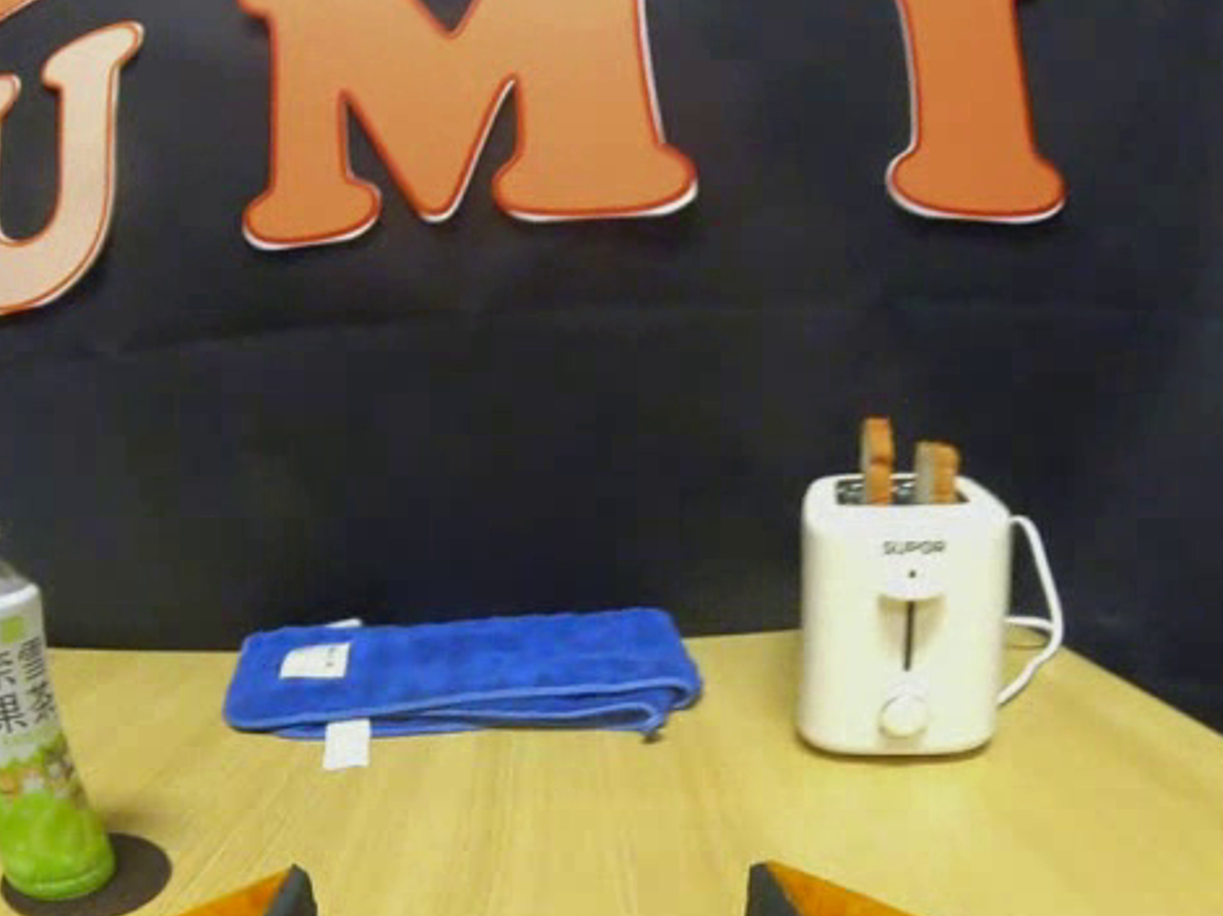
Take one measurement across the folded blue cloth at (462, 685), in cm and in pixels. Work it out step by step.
Real size ≈ 35.5 cm
Endpoints: (222, 705), (696, 667)
Size in the image = sqrt((696 - 222)^2 + (705 - 667)^2) = 476 px
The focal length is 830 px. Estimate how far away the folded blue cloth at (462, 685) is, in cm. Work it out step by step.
Distance = focal length * real size / size in the image = 830 * 35.5 / 476 = 61.9 cm
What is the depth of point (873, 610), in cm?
42.5
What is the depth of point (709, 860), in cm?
35.6
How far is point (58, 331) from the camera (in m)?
0.69
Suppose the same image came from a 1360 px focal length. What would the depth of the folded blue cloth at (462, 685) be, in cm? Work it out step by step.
Distance = focal length * real size / size in the image = 1360 * 35.5 / 476 = 101.4 cm
